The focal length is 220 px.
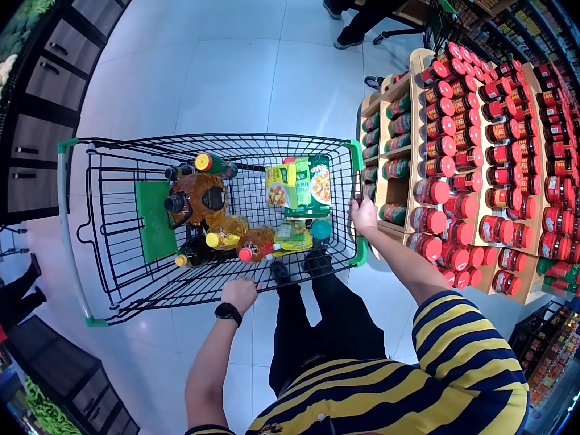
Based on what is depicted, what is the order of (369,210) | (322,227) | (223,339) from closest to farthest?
(223,339)
(369,210)
(322,227)

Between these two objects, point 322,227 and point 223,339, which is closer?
point 223,339

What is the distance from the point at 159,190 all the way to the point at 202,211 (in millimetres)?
175

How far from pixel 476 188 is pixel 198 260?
3.081 feet

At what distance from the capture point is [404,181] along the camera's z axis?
0.866 m

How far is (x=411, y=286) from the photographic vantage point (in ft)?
1.181

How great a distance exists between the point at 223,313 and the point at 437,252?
63.7 cm

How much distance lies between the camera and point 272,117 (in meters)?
1.224

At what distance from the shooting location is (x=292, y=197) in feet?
2.419

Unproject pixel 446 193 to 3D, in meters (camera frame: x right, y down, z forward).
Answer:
(0.491, -0.074, 0.573)

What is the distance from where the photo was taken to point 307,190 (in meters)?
0.750

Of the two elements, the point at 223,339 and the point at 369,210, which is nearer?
the point at 223,339

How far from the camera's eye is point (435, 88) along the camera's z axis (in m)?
0.541

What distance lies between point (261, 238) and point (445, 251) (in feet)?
2.010

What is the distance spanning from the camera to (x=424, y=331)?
8.81 inches

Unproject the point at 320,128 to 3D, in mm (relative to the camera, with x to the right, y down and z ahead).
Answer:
(180, -518, 1232)

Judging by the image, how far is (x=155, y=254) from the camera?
622mm

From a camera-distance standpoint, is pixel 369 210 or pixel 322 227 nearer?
pixel 369 210

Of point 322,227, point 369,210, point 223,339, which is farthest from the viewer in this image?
point 322,227

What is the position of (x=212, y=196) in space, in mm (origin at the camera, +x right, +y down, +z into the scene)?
(-259, -68, 714)

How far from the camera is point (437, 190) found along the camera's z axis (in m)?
0.568

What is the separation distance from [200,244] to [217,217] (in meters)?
0.127

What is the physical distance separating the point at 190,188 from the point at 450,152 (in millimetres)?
803
